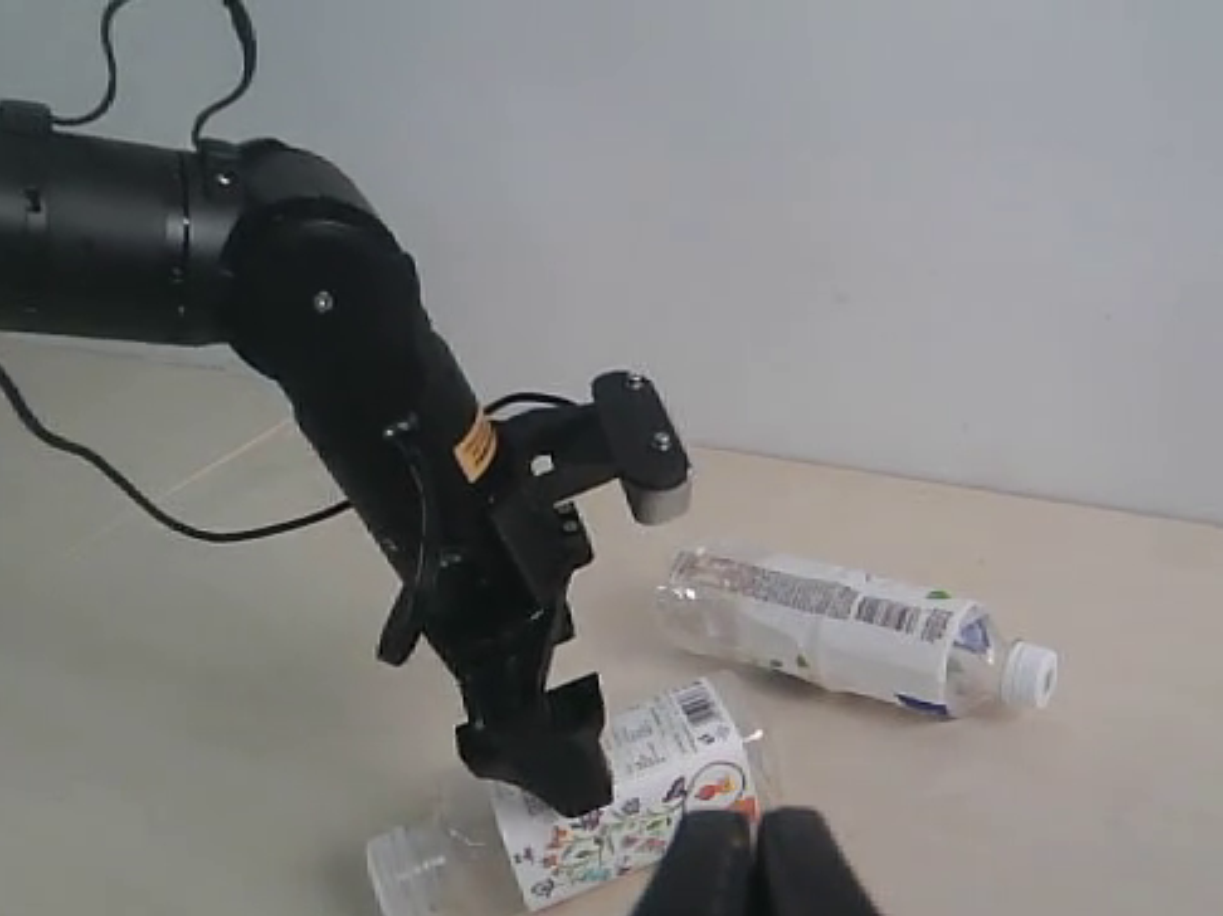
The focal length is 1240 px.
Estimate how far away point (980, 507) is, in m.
0.78
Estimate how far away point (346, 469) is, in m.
0.42
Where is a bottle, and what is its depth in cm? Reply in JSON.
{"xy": [846, 630], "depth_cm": 61.1}
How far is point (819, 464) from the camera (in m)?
0.85
